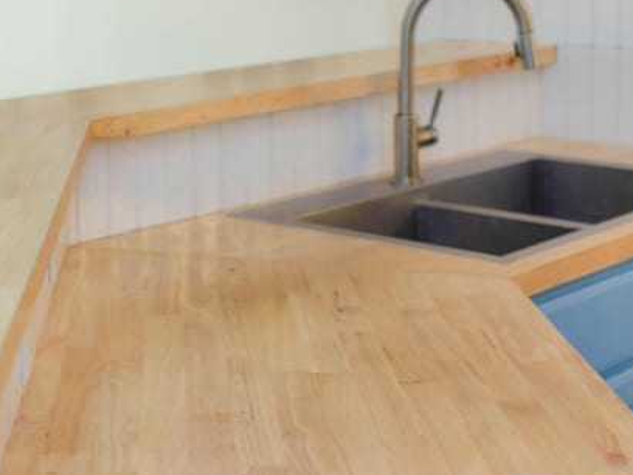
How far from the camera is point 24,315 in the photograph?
1.50 m

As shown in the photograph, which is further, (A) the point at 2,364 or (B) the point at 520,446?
(B) the point at 520,446

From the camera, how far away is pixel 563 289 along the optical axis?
8.62 ft

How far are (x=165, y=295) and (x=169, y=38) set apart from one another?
4.24 metres

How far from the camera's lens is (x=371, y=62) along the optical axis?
10.8ft

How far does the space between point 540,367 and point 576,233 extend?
31.9 inches

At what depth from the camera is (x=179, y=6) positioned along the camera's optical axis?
6.43m

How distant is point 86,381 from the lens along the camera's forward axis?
1.95 m

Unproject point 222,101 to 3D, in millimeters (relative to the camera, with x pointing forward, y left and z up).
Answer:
(2778, 158, 228)

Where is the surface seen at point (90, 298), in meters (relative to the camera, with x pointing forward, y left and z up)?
(2.32, 0.32, -0.09)

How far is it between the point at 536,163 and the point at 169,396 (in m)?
1.71

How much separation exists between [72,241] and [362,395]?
34.5 inches

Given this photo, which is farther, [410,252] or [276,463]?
[410,252]

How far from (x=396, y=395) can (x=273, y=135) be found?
115 centimetres

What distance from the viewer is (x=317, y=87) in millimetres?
2966

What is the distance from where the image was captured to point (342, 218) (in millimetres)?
2975

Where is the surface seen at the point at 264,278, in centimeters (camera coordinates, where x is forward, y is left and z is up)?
(245, 8, -6)

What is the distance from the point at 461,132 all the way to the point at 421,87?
0.19 m

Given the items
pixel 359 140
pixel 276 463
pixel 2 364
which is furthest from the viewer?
pixel 359 140

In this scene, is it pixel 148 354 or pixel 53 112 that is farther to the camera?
pixel 53 112

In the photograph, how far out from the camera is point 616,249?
8.89ft

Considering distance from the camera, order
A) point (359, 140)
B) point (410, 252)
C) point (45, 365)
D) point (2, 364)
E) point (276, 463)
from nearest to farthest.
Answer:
point (2, 364), point (276, 463), point (45, 365), point (410, 252), point (359, 140)

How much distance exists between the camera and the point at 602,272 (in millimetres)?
2719
